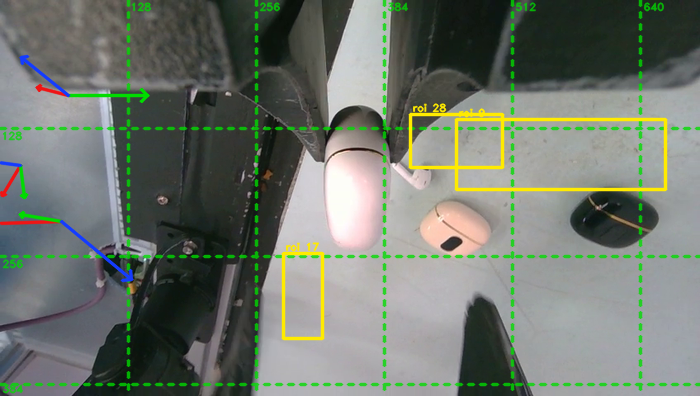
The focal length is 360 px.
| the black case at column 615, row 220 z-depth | 25.7 centimetres |
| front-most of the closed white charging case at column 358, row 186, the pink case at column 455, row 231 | The closed white charging case |
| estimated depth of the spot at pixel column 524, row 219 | 29.5 centimetres |
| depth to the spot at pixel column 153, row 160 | 29.7 centimetres |
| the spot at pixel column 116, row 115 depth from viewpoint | 27.5 centimetres |
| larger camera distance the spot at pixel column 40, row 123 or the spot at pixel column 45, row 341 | The spot at pixel column 45, row 341 |
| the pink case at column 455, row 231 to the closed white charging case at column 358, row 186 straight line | 18.9 centimetres |
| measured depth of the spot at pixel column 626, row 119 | 23.5 centimetres |
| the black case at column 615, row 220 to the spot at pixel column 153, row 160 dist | 36.4 centimetres |
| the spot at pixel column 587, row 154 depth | 25.4 centimetres |
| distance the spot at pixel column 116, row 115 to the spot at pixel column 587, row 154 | 35.5 centimetres |
